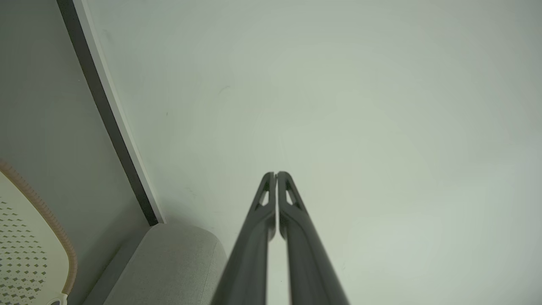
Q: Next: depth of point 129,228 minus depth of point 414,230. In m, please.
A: -0.119 m
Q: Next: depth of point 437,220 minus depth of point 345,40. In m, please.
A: 0.305 m
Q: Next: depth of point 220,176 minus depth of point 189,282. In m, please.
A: 0.178 m
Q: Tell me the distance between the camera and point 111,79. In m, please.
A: 0.542 m
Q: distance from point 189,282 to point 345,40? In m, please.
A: 0.732 m
